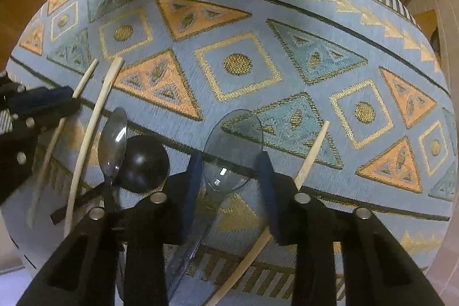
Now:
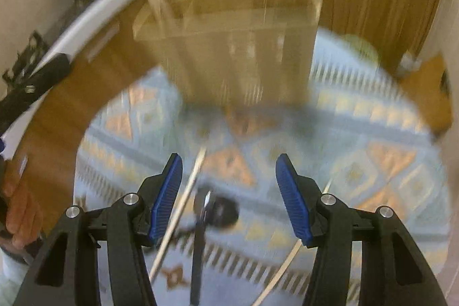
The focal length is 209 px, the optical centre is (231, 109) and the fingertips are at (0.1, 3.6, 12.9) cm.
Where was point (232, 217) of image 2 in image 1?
[159, 172]
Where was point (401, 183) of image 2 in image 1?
[419, 138]
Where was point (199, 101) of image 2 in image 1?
out of view
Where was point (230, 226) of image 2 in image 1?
[156, 186]
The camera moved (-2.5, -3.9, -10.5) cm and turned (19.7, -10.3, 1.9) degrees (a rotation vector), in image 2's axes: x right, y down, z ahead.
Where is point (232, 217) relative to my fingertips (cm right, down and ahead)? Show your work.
Match in image 1: (159, 172)
Lens distortion: too large to triangulate
Depth by eye: about 21.8 cm
Right of the camera: about 0.2 cm
Down from the camera: about 12.4 cm
From the fingertips = (right, down, depth) - fingertips = (0.2, 12.4, 21.8) - (0.1, 3.6, 12.9) = (0.1, 8.8, 8.9) cm
Would the fingertips close on that exact spot? no
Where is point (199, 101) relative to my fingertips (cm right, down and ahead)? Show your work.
Match in image 1: out of view, so can't triangulate
Depth by eye: about 30.0 cm
Right of the camera = (x - centre x) * depth / focal length = (199 - 231) * 30.0 / 209 = -4.6 cm
Down from the camera = (y - centre y) * depth / focal length = (101 - 109) * 30.0 / 209 = -1.1 cm
From the fingertips = (right, down, depth) - fingertips = (-4.6, -1.1, 30.0) - (0.1, 3.6, 12.9) = (-4.7, -4.7, 17.1) cm
Would the fingertips close on that exact spot? no
